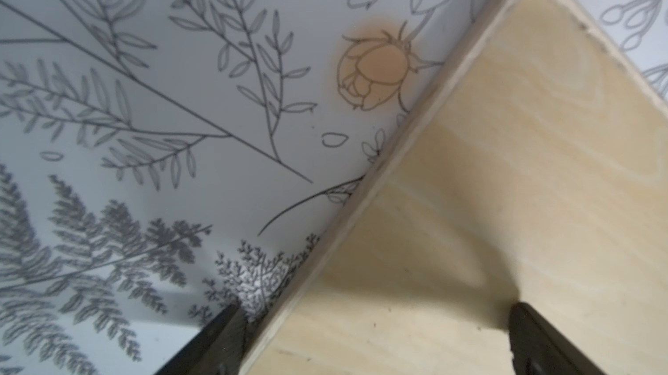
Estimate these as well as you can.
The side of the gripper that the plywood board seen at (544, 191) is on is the right.
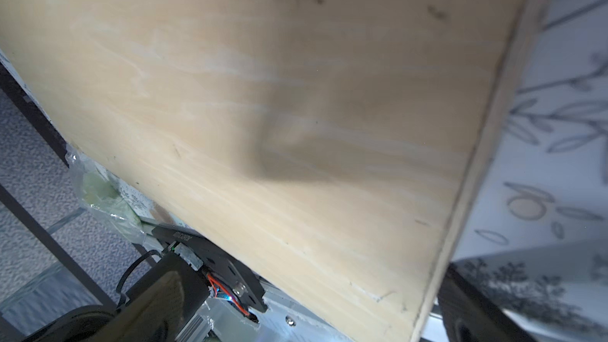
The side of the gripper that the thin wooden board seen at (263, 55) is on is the left.
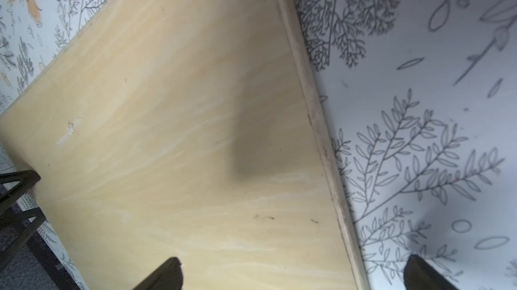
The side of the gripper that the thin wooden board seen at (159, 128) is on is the left.
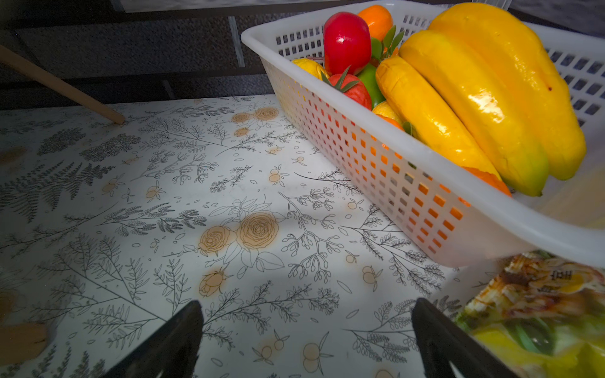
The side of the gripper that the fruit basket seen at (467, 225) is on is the right.
